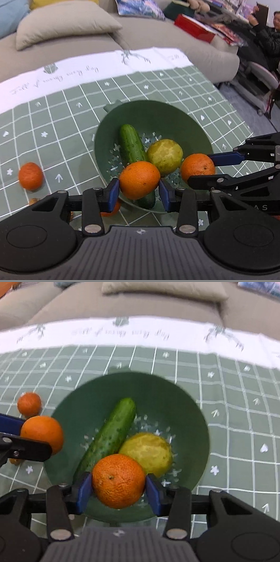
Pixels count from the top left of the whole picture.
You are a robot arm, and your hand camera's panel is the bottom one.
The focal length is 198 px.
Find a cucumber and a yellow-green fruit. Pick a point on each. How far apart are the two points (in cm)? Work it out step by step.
Cucumber: at (108, 438), depth ≈ 25.3 cm
Yellow-green fruit: at (147, 453), depth ≈ 22.5 cm
Gap across the image ≈ 5.0 cm
Depth gap = 25.3 - 22.5 = 2.8 cm
Straight-line distance = √(gap across the image² + depth gap²) = √(5.0² + 2.8²) = 5.7 cm
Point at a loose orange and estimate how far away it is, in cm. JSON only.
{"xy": [29, 404], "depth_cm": 33.1}
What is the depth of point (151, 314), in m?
0.509
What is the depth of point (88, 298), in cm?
62.7
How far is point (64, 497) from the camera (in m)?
0.096
